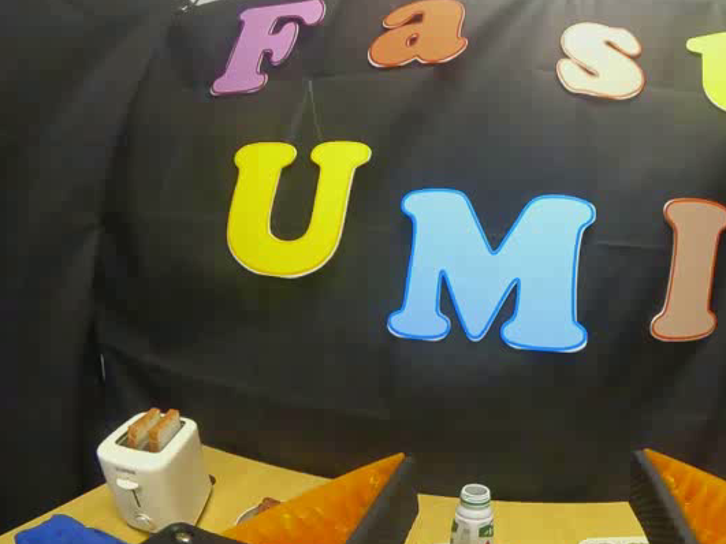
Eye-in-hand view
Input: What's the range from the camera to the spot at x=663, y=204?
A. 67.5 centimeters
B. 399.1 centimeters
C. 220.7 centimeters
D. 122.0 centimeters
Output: A.
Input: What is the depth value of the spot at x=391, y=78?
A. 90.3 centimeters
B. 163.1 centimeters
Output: A.
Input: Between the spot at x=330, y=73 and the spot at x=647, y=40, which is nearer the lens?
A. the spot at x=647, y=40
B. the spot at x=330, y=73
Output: A.
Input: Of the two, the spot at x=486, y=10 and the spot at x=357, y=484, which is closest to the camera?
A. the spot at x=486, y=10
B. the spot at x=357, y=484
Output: B.
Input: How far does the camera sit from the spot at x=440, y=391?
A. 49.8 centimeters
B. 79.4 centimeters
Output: B.
